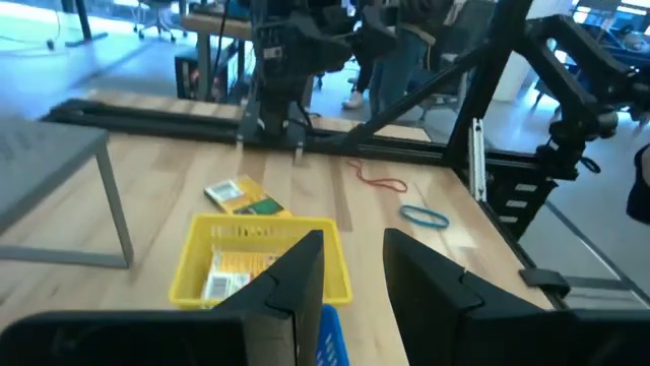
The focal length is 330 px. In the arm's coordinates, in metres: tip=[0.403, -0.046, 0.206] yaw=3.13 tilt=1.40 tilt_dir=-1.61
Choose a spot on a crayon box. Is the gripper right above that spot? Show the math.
Crayon box: pixel (236, 269)
Where the gripper would land: below the picture
Offset right in the picture ≈ -0.078 m
Offset up in the picture ≈ 0.160 m
Picture right, in the arm's axes = (cos(yaw), sin(yaw)) = (cos(3.13), sin(3.13)) = (-1.000, 0.012)
Picture up, in the arm's axes = (-sin(yaw), cos(yaw)) = (-0.012, -1.000)
Move = offset right × picture right + offset up × picture up = -0.078 × (-1.000, 0.012) + 0.160 × (-0.012, -1.000) = (0.076, -0.161) m
New position = tip + move = (0.403, -0.046) + (0.076, -0.161) = (0.479, -0.207) m
Distance to move = √(0.076² + (-0.161)²) = 0.178 m
Lined up (within 0.02 m)? 0.178 ≥ 0.02, so no
